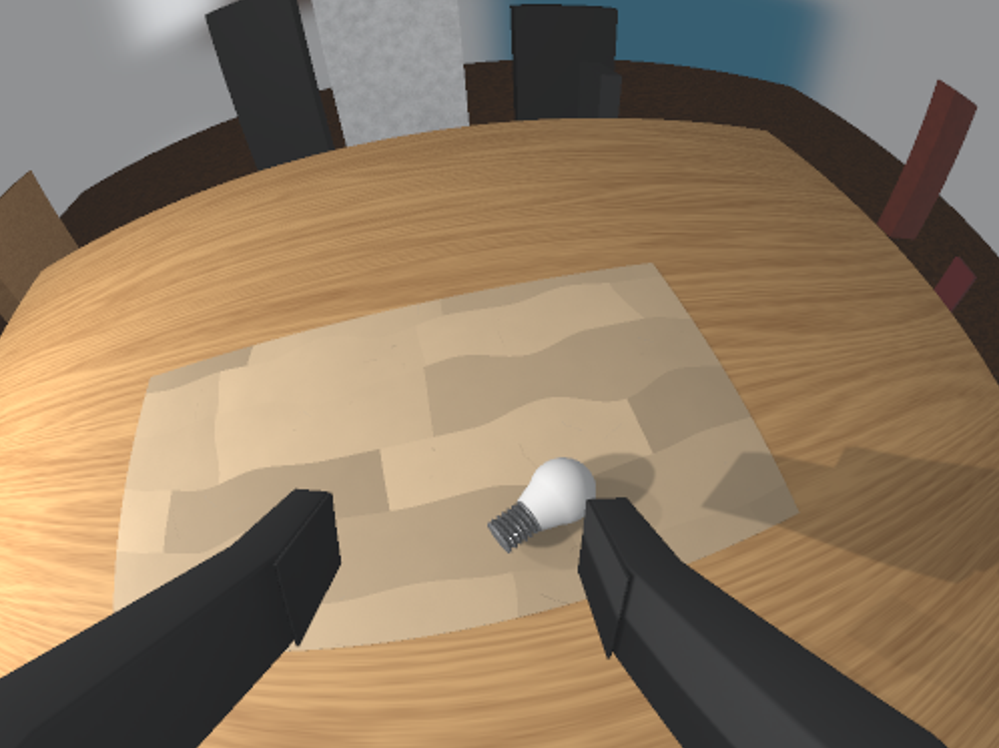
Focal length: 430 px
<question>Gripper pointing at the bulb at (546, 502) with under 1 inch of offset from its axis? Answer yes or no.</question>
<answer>No</answer>
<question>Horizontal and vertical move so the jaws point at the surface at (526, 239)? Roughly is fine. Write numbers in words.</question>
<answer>Two inches to the right and four inches up</answer>
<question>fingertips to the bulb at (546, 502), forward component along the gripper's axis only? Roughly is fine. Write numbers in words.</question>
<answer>Three inches</answer>
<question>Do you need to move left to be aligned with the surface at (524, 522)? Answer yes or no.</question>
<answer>No</answer>
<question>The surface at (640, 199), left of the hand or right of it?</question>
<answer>Right</answer>
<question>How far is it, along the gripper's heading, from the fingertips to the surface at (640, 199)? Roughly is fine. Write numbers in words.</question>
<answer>Eleven inches</answer>
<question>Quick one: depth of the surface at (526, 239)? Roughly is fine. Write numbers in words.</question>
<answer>Twelve inches</answer>
